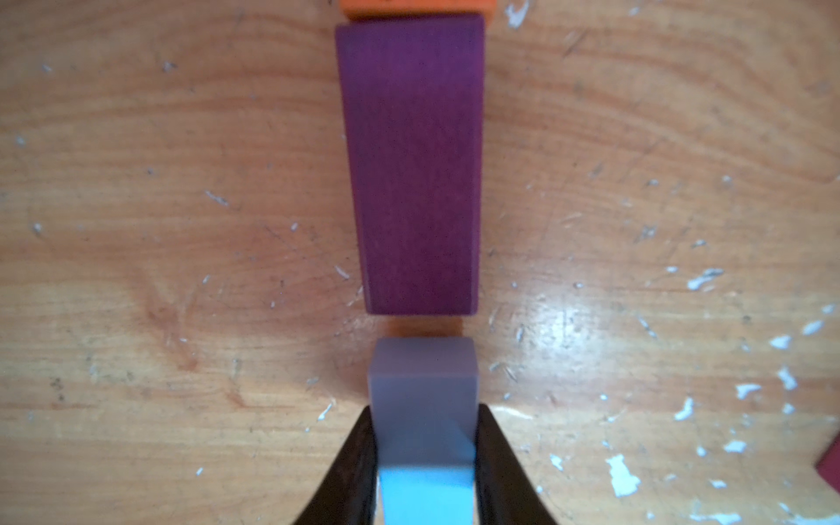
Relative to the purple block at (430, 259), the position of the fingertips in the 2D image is lower.
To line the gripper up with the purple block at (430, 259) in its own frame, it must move 5.6 cm up.
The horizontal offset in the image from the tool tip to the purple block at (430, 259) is 0.1 cm to the right.
